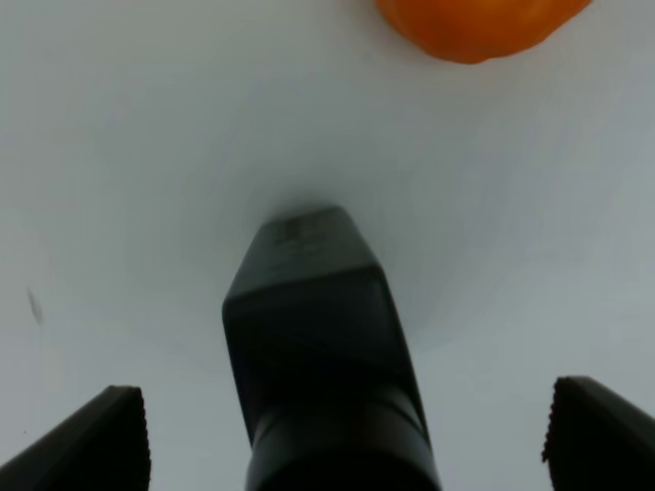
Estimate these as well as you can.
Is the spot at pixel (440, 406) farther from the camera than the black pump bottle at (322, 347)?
Yes
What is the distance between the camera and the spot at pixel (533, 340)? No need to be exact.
~227 mm
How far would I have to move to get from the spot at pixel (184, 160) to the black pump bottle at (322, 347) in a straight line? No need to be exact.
~114 mm
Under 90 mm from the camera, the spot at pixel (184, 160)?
No
